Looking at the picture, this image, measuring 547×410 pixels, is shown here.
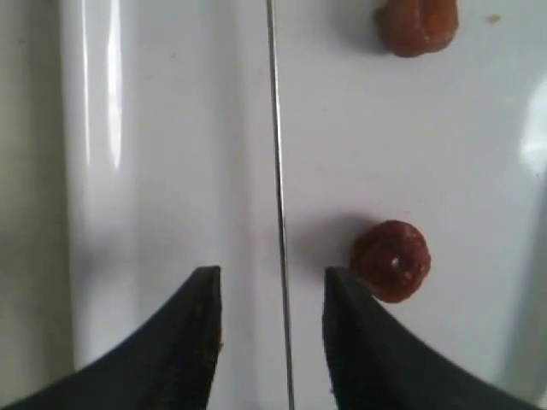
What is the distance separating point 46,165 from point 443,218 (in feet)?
0.468

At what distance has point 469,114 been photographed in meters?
0.153

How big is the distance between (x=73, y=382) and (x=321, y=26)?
0.120 m

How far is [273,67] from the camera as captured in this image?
0.140 metres

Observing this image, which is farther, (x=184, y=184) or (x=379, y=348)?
(x=184, y=184)

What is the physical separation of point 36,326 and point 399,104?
0.496ft

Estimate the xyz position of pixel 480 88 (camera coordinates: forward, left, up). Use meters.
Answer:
(0.151, -0.074, 0.035)

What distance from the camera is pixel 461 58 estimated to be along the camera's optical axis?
0.484 ft

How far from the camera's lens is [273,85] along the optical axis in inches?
5.57

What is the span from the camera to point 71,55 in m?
0.127

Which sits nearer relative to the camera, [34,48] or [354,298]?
[354,298]

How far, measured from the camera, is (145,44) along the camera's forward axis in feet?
0.438

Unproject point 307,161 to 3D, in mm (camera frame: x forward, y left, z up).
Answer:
(149, -13, 9)

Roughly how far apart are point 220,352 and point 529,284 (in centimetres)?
12.8

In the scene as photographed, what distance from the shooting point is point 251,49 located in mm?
138

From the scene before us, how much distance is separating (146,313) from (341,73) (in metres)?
0.110

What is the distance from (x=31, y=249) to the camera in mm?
145

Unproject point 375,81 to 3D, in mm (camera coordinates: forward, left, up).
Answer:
(146, -36, 36)

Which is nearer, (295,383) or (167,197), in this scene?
(167,197)

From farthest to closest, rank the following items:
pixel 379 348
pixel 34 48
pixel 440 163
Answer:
pixel 440 163, pixel 34 48, pixel 379 348

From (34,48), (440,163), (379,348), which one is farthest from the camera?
(440,163)

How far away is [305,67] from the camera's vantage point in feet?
0.464

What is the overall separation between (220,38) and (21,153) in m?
0.074
